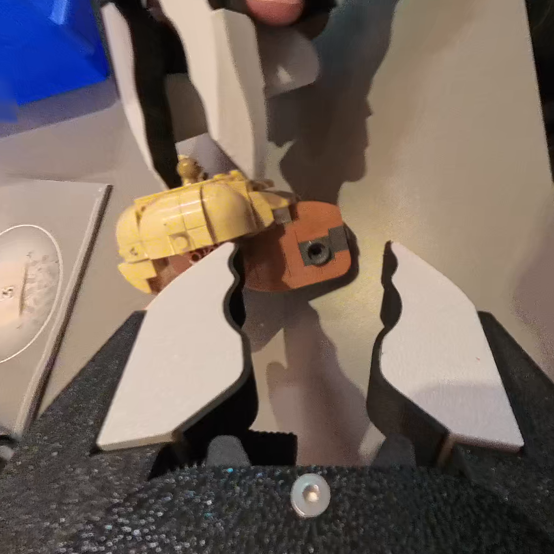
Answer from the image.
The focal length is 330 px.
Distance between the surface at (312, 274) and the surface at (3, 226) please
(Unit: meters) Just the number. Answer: 0.28
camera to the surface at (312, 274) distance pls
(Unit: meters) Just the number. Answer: 0.16
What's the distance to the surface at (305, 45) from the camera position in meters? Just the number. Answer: 0.14
